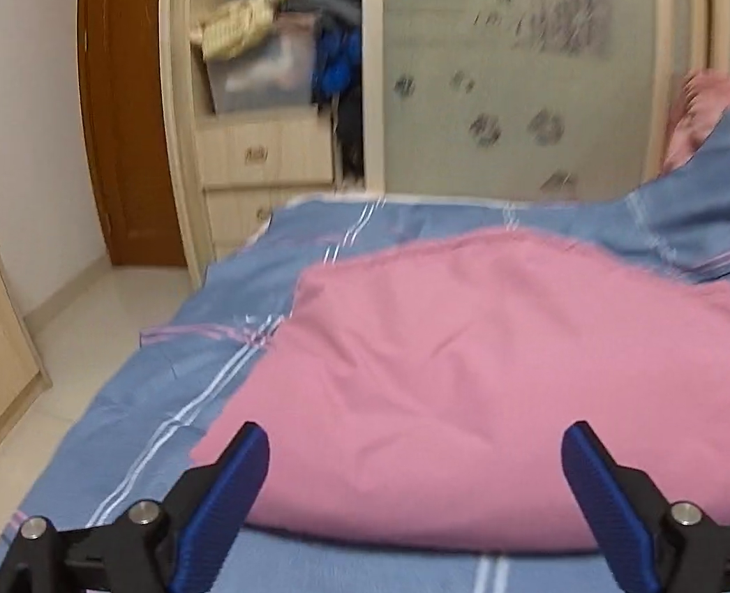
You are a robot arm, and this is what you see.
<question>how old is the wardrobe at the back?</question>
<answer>Can't tell its age from a photo.</answer>
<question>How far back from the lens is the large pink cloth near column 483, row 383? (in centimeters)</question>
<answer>29.1</answer>
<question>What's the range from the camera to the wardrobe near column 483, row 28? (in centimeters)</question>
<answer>89.5</answer>
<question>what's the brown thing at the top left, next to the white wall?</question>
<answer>a wooden door</answer>
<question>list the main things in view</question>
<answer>bed, blue bedding, pink cloth, wardrobe, drawers, plastic bin, door, gripper fingers</answer>
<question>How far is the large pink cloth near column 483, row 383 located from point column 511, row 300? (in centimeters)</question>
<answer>10.3</answer>
